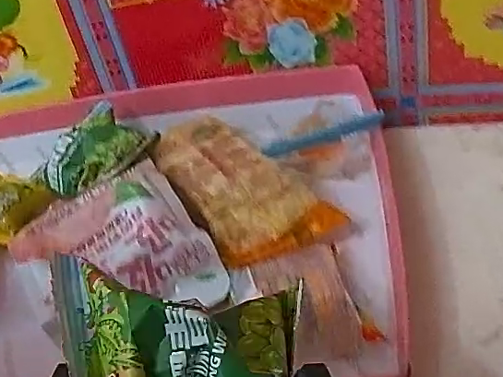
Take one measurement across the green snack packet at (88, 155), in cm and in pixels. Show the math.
True size ≈ 4.7 cm
Endpoints: (50, 189), (124, 125)
Apparent size = √((124 − 50)² + (189 − 125)²) = 98 px
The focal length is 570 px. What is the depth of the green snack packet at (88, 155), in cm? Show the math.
Distance from the camera = focal length × true size / apparent size = 570 × 4.7 / 98 = 27.3 cm
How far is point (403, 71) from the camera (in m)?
0.258
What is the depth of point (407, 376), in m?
0.143
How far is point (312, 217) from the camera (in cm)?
21.4
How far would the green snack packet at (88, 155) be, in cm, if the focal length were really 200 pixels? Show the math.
Distance from the camera = focal length × true size / apparent size = 200 × 4.7 / 98 = 9.6 cm
